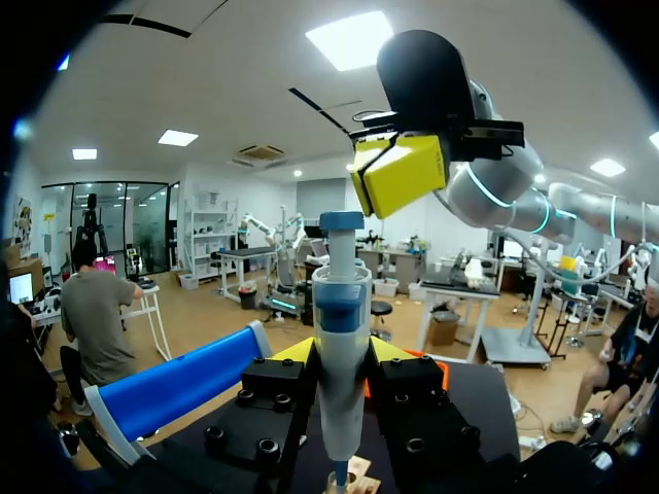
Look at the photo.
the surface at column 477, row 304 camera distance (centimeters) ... 323.1
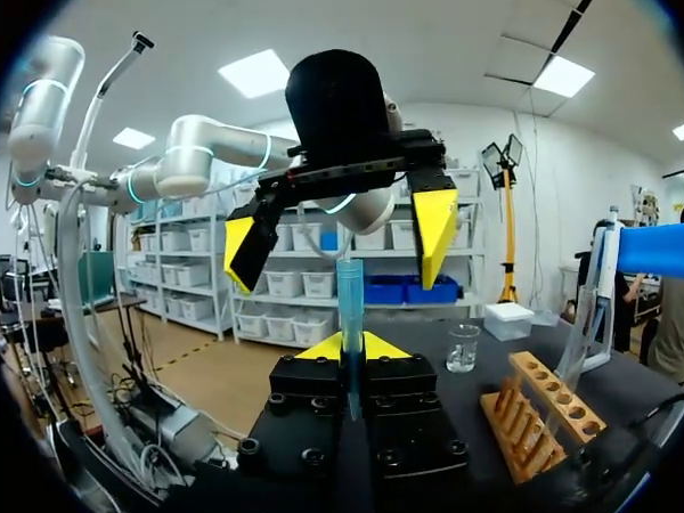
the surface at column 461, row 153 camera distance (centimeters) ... 217.6
